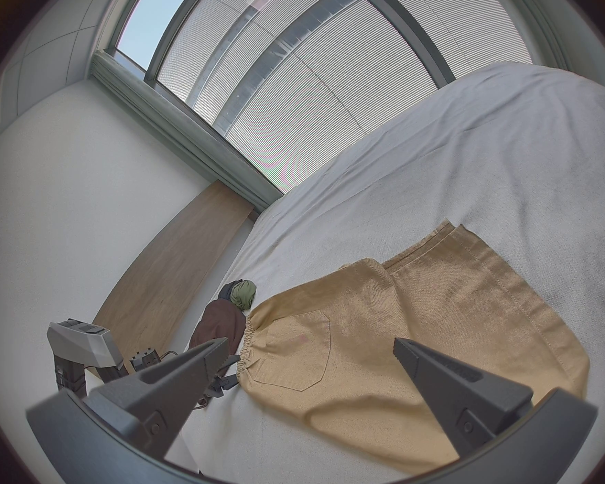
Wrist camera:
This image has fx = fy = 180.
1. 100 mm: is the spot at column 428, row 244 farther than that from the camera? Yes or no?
yes
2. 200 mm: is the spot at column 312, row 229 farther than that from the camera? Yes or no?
yes
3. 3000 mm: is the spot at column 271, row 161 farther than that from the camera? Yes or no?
no
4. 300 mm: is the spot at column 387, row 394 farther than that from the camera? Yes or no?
no
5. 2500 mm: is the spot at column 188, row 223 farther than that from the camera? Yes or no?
no
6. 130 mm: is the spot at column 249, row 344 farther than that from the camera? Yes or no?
yes
